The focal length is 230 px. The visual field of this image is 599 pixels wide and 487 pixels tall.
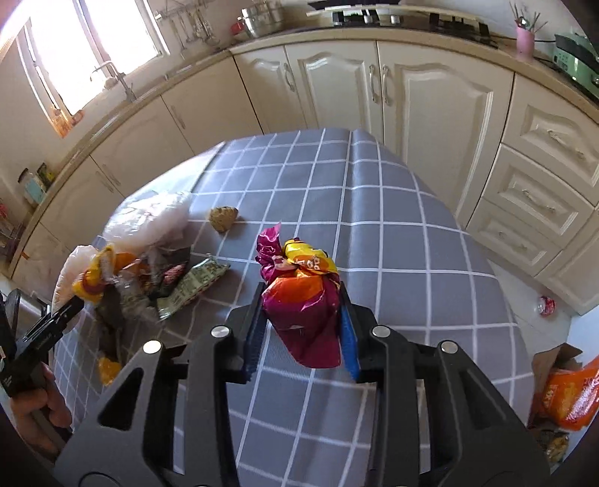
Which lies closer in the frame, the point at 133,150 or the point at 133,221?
the point at 133,221

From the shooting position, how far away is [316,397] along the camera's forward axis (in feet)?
0.36

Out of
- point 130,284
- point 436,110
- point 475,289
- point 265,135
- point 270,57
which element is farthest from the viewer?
point 270,57

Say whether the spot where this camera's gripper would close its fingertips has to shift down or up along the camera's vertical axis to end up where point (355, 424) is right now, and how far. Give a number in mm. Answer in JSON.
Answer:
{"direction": "down", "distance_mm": 72}

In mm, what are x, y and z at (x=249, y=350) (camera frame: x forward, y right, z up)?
(73, -19, -42)

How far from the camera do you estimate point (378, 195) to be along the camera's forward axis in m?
0.18

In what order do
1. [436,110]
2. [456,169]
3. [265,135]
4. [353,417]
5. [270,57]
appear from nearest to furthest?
[353,417] → [265,135] → [436,110] → [456,169] → [270,57]

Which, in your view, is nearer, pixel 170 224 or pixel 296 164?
pixel 170 224

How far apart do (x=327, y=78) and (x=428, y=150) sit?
0.45 m

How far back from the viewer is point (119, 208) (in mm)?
306

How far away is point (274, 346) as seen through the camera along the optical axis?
0.14m

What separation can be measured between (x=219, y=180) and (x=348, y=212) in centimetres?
16.2

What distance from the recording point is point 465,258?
0.13 meters

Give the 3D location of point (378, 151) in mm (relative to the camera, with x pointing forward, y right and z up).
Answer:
(223, 81, 84)

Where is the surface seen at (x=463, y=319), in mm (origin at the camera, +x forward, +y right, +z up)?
(110, 101, -55)

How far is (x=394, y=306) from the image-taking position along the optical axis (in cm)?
13.0

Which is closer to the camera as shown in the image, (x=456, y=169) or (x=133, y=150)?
(x=456, y=169)

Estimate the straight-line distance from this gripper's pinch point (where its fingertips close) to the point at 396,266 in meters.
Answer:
0.07

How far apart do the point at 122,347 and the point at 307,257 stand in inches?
8.24

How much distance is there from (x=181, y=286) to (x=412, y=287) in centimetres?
17.3

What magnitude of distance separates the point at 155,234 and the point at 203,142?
1083 millimetres

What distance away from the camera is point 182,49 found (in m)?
1.07

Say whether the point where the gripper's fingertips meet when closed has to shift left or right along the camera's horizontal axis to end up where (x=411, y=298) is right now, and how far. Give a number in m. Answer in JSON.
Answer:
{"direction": "right", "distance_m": 0.068}

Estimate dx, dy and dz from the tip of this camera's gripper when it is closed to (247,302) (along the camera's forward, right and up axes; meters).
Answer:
(0.029, -0.040, -0.015)

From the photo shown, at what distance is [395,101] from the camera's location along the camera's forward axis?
0.61 metres

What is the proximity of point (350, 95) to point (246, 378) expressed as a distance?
873mm

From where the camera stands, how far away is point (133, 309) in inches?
5.75
